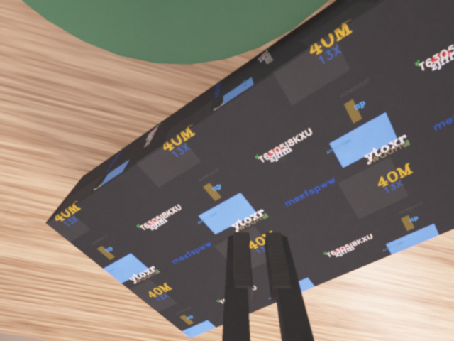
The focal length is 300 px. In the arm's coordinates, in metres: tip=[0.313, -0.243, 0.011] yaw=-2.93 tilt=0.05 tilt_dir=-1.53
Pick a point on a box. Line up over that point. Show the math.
Box: at (284, 163)
Going straight down, the gripper lands at: (249, 172)
Error right in the picture ≈ 0.019 m
Error up in the picture ≈ 0.005 m
Picture right, in the arm's axes = (cos(yaw), sin(yaw)) = (cos(-2.93), sin(-2.93)) = (-0.978, -0.210)
Picture up, in the arm's axes = (-sin(yaw), cos(yaw)) = (0.210, -0.978)
Move = error right × picture right + error up × picture up = 0.019 × (-0.978, -0.210) + 0.005 × (0.210, -0.978) = (-0.018, -0.009) m
New position = tip + move = (0.313, -0.243) + (-0.018, -0.009) = (0.295, -0.252) m
Length of the move = √((-0.018)² + (-0.009)²) = 0.02012 m
Lined up to begin with (within 0.02 m)? 0.02012 ≥ 0.02, so no
